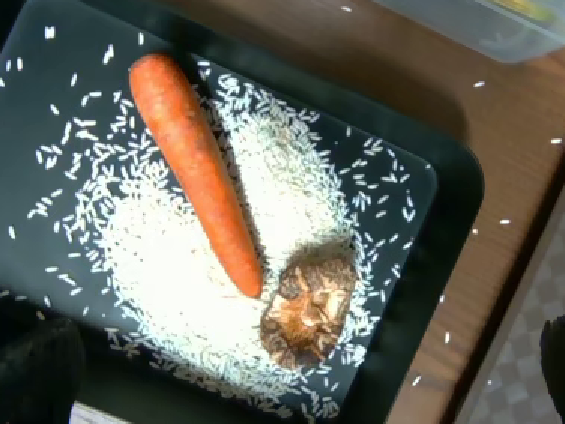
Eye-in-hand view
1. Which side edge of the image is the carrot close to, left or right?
Left.
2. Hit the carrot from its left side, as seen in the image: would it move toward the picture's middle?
Yes.
